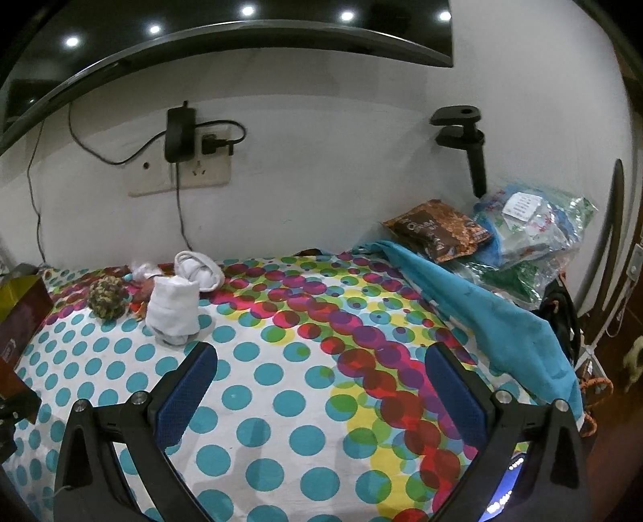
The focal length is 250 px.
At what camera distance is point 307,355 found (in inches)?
8.26

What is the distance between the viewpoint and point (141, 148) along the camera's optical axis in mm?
248

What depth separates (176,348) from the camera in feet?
0.654

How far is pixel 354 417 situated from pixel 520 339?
162mm

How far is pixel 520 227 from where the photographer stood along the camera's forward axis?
25.0 centimetres

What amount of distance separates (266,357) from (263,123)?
28.7 centimetres

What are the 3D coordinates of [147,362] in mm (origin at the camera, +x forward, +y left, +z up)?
(178, 161, -84)

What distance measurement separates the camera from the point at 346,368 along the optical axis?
0.198 meters

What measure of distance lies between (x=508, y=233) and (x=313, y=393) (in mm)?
315

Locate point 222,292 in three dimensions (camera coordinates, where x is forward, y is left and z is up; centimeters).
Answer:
(28.5, 12.0, -2.4)

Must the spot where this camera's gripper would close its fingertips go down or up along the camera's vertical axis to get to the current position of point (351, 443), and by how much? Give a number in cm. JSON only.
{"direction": "down", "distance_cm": 7.8}

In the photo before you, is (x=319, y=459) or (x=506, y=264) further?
(x=506, y=264)

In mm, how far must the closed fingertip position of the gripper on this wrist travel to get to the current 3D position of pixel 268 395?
82

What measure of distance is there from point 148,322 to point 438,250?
1.079 feet

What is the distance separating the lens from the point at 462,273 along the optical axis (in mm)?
271

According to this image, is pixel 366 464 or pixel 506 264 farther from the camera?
pixel 506 264

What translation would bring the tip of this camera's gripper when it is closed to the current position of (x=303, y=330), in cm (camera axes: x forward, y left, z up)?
(10.9, 1.8, -2.0)

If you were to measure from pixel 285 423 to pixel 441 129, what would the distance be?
44.0 centimetres

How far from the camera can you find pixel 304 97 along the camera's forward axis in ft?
0.896

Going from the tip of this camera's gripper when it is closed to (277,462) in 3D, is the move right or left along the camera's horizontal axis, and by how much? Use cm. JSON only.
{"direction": "left", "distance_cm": 2.9}

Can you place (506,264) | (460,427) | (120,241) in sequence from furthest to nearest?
(120,241) → (506,264) → (460,427)

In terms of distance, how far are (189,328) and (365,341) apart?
6.50 inches

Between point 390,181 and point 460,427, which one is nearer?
point 460,427

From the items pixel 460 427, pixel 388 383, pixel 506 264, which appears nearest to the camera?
pixel 460 427

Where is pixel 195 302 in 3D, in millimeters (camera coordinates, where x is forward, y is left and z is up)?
(207, 116, -27)

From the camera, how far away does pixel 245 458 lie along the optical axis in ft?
0.402

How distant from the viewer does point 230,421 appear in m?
0.146
